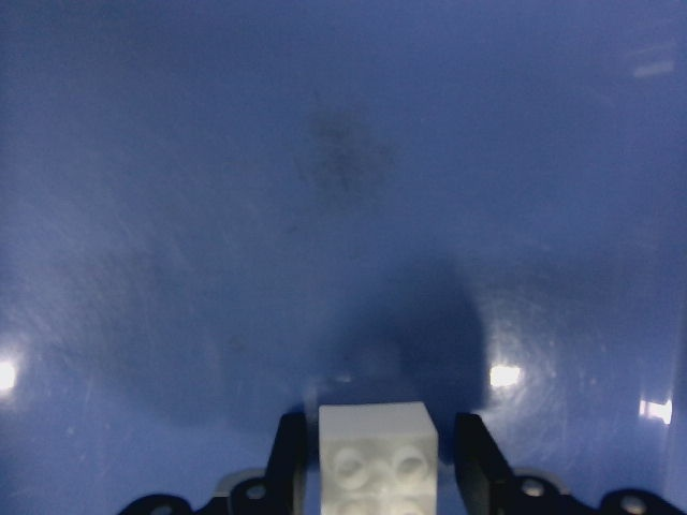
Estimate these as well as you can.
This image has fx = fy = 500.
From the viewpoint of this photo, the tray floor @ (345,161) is 14.2 centimeters away.
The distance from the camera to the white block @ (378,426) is 14.0 centimeters.
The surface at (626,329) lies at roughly 15.5 centimeters from the camera.
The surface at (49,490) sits 15.3 centimeters from the camera.
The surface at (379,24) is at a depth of 13.6 centimeters.
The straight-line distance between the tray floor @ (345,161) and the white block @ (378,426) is 7.6 centimeters.
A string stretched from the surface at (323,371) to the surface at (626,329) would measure 9.5 centimeters.
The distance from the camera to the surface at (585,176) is 14.6 centimeters.
